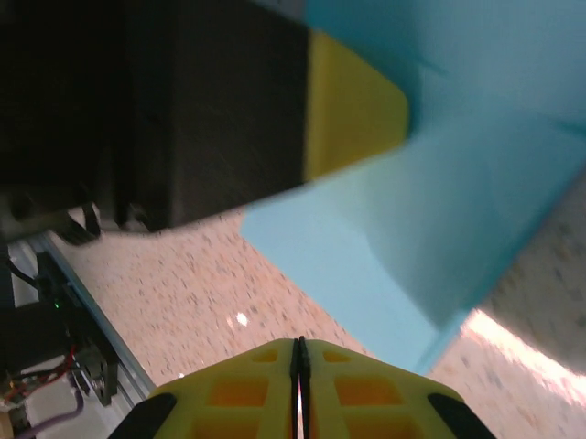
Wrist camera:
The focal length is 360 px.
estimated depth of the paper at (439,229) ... 11 cm
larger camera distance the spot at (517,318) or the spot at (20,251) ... The spot at (20,251)
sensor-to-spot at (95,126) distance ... 8 cm
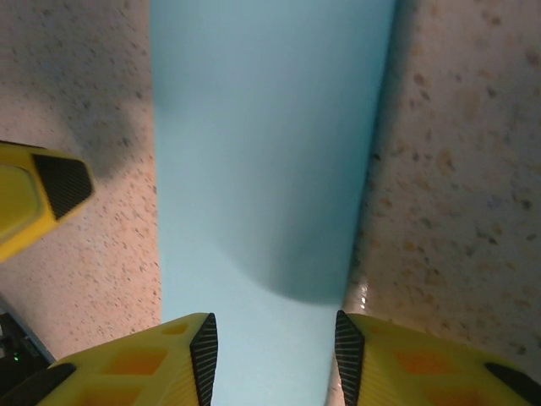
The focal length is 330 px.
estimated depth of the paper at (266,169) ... 11 cm
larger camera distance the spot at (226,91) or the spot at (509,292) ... The spot at (226,91)
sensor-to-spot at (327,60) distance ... 9 cm
